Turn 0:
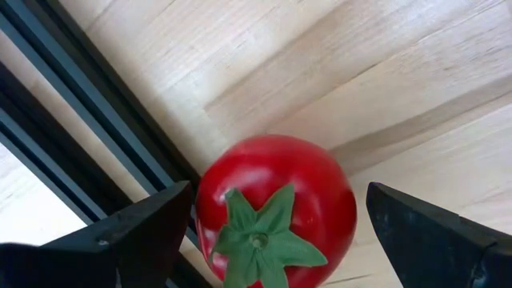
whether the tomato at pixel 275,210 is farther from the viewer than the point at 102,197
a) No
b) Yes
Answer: a
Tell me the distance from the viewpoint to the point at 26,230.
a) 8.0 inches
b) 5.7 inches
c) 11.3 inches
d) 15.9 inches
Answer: a
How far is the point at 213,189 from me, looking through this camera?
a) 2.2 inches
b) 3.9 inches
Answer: b
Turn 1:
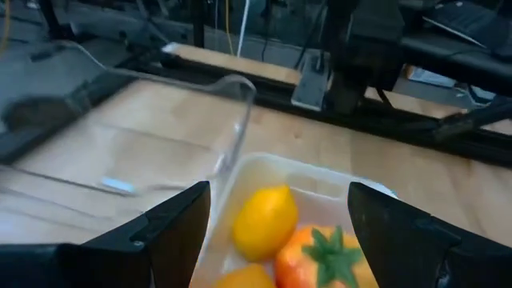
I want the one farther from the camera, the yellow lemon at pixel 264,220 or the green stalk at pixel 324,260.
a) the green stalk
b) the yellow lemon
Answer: b
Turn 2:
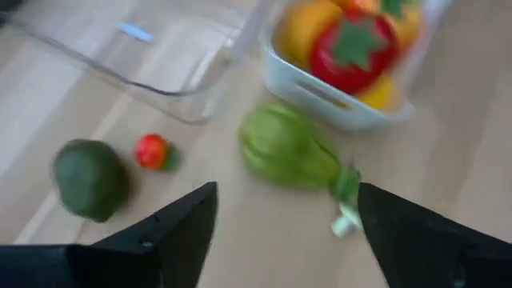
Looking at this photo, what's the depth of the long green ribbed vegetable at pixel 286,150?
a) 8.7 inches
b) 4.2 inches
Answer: a
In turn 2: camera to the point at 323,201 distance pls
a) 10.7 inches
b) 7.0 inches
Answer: a
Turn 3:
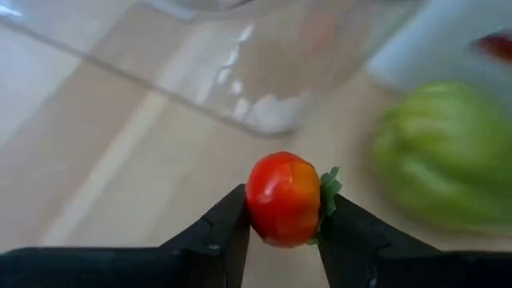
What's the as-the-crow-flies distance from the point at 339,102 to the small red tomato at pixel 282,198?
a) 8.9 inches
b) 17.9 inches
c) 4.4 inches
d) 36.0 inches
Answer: c
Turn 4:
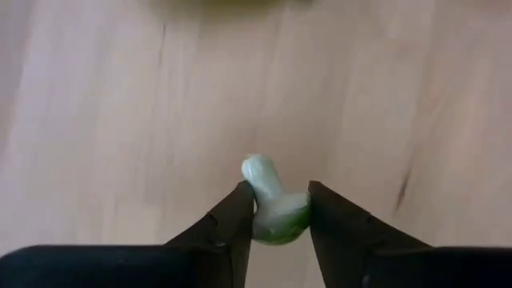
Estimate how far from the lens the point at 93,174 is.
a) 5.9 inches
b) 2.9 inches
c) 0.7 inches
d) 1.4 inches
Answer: a
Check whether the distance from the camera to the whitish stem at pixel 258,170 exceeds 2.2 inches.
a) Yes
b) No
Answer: a
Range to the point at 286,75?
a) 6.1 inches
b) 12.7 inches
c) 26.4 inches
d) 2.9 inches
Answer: a
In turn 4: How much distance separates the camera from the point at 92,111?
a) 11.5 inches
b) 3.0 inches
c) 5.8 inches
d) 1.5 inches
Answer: c
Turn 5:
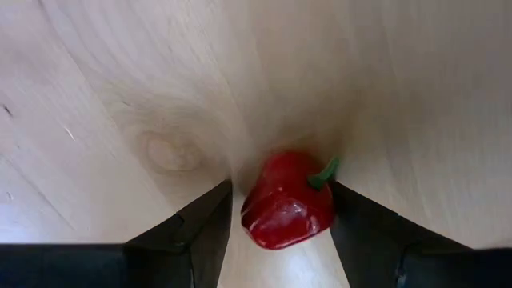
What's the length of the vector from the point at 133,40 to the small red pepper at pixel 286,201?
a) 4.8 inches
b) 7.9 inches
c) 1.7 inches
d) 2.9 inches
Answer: d
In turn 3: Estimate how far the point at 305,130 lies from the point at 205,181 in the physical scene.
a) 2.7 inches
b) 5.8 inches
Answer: a
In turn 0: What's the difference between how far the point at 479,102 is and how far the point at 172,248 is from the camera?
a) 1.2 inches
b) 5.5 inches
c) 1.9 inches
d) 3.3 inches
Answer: a
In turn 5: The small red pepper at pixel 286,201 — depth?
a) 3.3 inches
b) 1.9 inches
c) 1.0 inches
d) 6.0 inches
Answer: a
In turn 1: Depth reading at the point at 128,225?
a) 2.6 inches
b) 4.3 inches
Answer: a
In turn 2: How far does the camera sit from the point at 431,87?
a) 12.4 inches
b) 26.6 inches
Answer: a
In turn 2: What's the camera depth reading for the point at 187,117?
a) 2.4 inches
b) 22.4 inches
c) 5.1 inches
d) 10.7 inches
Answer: d
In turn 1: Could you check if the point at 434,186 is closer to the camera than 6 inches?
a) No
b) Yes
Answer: a
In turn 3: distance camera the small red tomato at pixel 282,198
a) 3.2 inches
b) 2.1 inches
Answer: a
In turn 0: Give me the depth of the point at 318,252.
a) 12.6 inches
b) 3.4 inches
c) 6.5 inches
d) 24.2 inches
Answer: b
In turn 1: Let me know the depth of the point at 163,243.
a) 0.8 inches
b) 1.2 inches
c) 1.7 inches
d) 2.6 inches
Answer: d
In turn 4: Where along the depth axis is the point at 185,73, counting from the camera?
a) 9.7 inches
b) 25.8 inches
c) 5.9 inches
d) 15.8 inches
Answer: c
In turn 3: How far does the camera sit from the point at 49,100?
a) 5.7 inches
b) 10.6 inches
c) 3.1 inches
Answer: a
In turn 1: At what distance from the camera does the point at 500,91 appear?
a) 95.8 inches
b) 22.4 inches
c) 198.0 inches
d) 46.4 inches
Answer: b
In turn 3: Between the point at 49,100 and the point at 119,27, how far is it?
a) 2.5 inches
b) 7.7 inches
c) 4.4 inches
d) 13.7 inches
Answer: a
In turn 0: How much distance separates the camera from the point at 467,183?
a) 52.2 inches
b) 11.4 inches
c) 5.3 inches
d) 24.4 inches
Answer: c
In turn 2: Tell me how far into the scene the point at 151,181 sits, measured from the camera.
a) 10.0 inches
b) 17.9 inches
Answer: a
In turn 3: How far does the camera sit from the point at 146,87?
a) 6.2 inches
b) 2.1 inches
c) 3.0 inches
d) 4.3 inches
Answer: a
